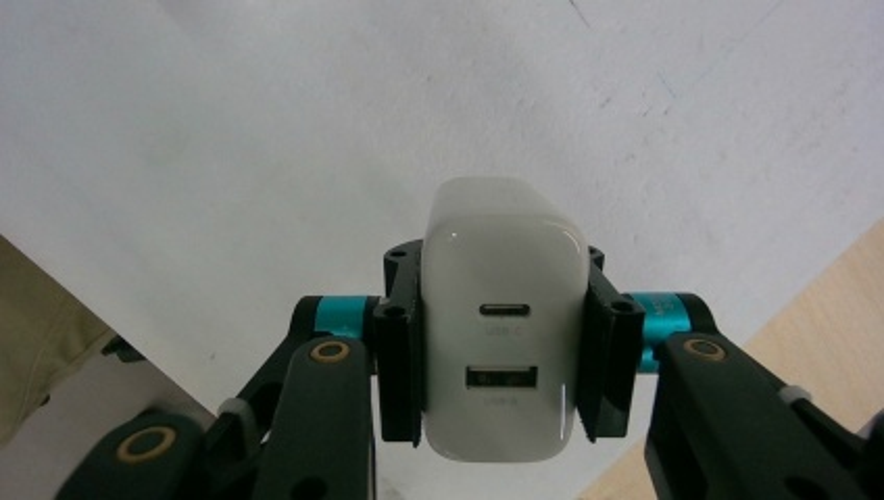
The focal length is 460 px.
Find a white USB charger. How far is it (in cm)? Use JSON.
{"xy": [503, 332], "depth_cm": 8.6}
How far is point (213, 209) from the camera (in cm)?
18.6
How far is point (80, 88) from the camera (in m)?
0.173
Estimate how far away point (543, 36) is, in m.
0.194
